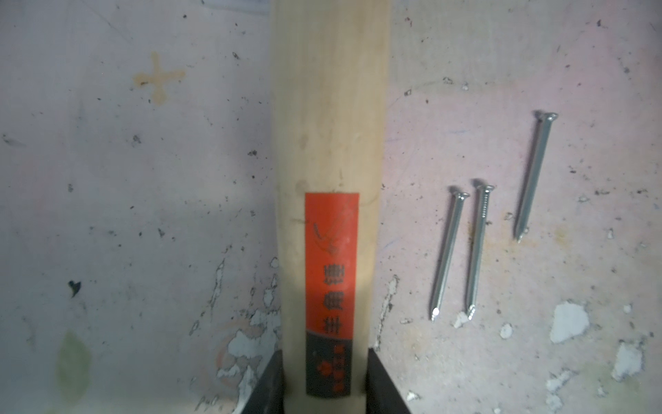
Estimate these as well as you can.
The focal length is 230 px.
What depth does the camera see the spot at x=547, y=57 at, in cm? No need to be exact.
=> around 12 cm
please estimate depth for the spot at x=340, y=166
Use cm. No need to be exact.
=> around 7 cm
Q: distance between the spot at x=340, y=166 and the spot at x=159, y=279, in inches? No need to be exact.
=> around 4 in
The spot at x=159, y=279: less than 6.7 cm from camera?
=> no
